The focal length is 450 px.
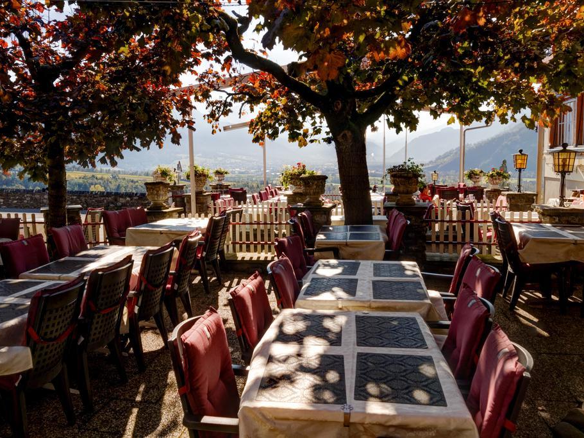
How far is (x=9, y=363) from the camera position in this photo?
259 centimetres

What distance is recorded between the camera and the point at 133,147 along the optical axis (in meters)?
6.21

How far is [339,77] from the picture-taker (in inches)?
258

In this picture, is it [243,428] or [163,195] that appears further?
[163,195]

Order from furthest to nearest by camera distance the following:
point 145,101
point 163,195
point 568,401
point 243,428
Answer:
point 163,195
point 145,101
point 568,401
point 243,428

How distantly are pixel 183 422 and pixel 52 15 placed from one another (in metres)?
7.20

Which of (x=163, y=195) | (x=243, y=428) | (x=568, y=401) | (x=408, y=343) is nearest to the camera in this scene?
(x=243, y=428)

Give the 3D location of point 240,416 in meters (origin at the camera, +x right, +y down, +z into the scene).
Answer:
(-0.20, 0.76, 1.75)

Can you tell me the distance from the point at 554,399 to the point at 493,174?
54.9 ft

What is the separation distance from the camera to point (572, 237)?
5524 mm

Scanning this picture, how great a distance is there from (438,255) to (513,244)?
2.54m

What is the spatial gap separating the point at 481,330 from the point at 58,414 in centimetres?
296

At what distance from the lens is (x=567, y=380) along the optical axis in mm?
3768

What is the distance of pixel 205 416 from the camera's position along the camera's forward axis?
76.9 inches

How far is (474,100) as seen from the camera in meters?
7.75

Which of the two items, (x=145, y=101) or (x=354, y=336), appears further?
(x=145, y=101)

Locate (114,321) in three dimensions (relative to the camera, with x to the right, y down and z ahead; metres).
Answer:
(-1.42, 0.82, 3.60)

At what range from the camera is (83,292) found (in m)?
3.29

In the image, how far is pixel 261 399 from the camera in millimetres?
1795

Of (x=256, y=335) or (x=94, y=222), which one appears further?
(x=94, y=222)

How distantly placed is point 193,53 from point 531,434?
20.5ft

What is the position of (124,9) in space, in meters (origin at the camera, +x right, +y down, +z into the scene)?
(-2.09, -2.61, 5.63)

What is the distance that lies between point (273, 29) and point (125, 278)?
2.47 metres
